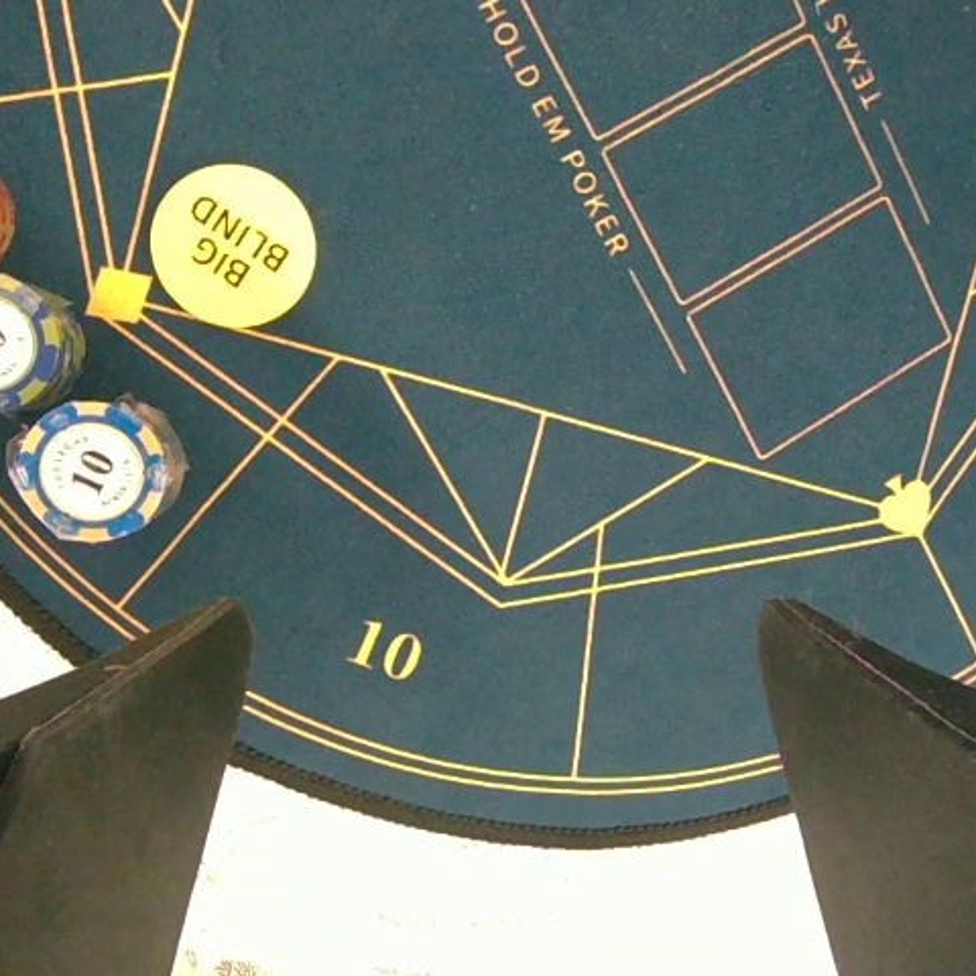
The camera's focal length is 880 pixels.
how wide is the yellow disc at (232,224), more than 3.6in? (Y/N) N
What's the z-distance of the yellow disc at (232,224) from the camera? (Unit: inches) About 10.8in from the camera.
